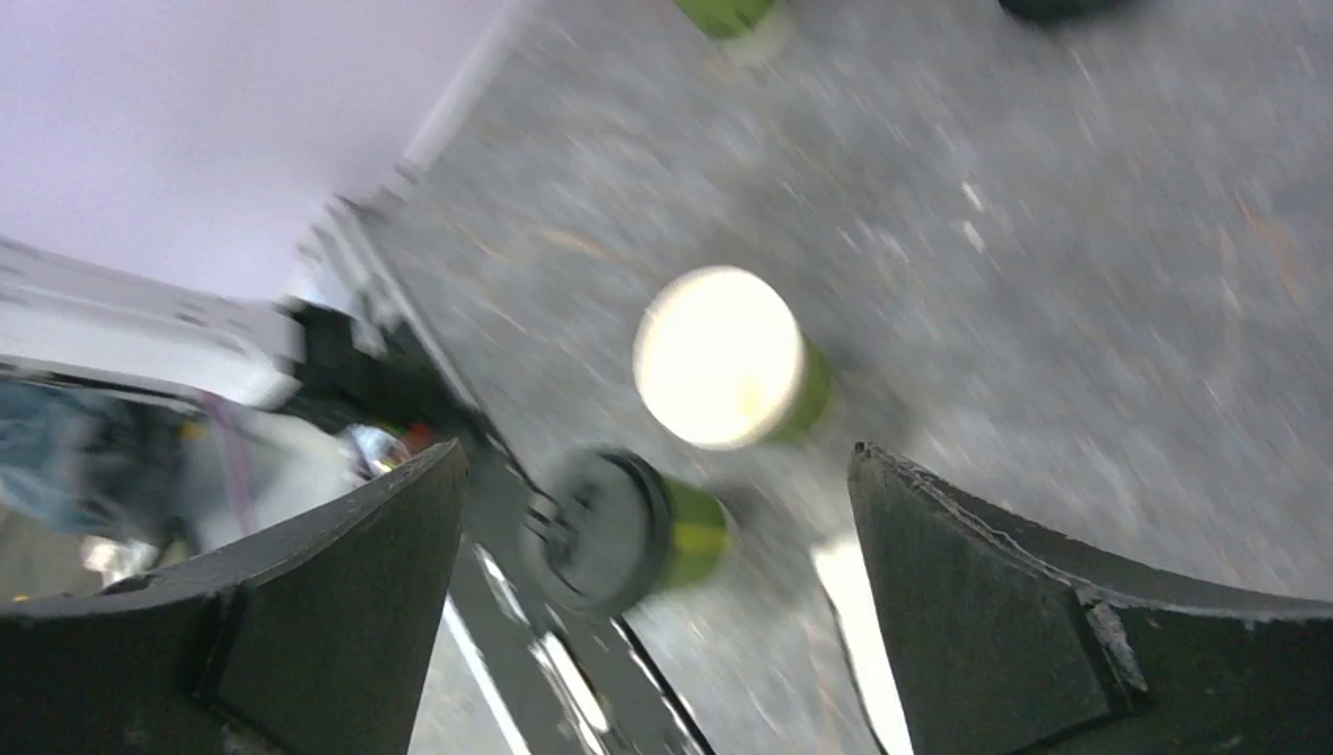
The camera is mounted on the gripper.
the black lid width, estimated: 85 millimeters
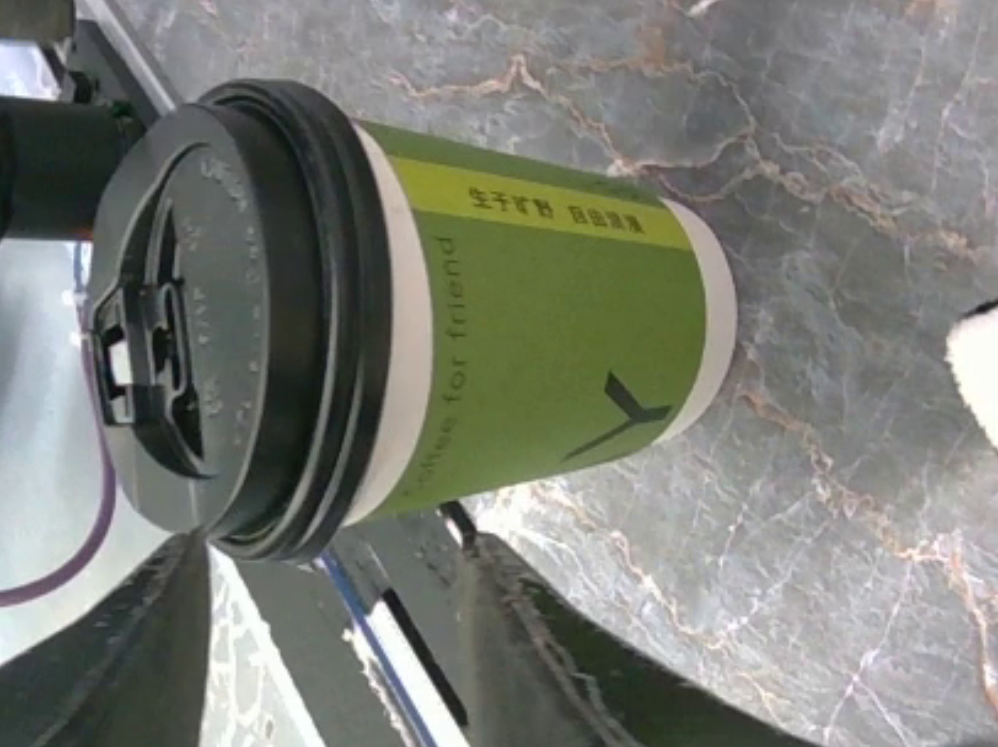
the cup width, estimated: 71 millimeters
